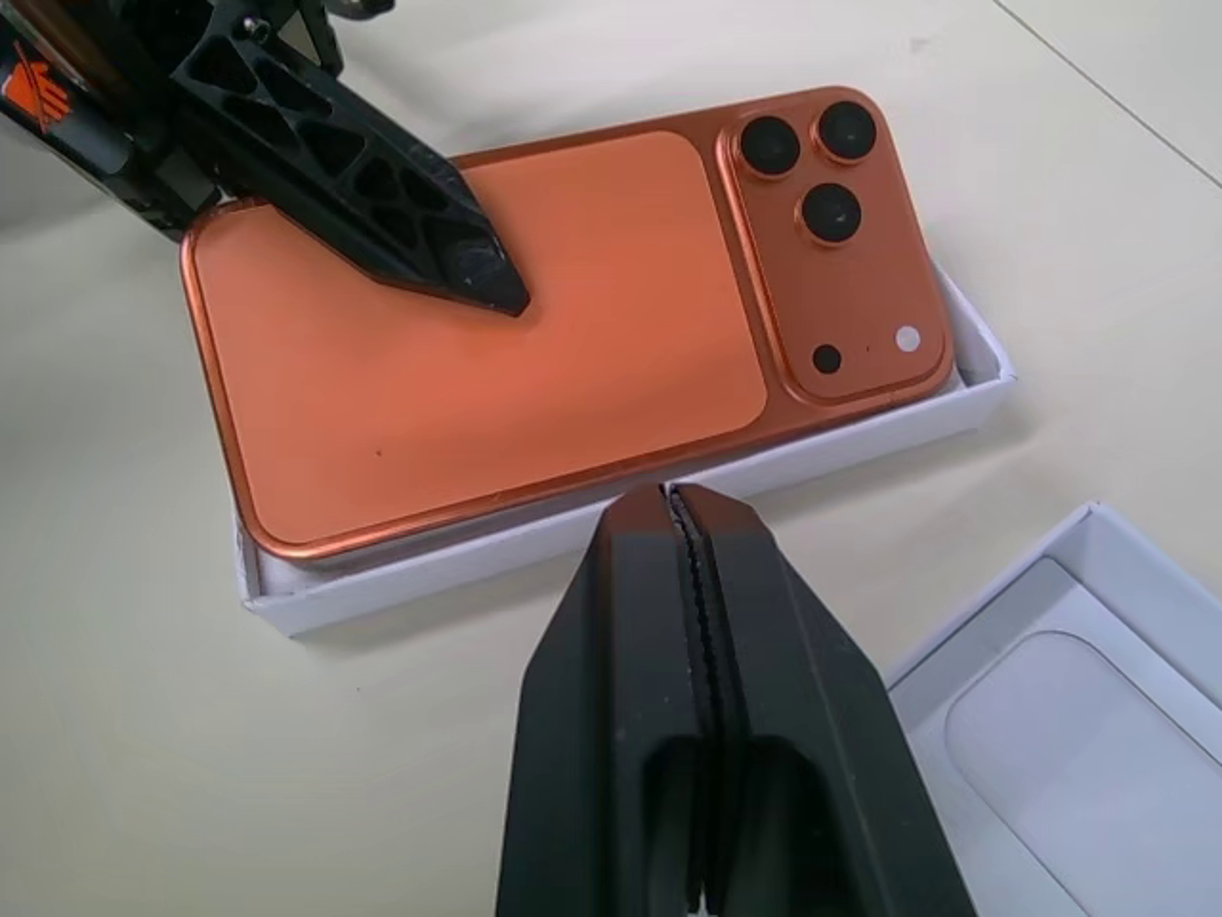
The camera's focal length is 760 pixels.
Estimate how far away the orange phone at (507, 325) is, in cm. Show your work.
Actual size: about 16.4 cm
Endpoints: (213, 397), (918, 226)
Size in pixels = sqrt((918 - 213)^2 + (397 - 226)^2) = 725 px
Depth = focal length * actual size / size in pixels = 760 * 16.4 / 725 = 17.2 cm
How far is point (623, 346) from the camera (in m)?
0.164
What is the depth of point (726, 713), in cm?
6.0
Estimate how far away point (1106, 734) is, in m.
0.166
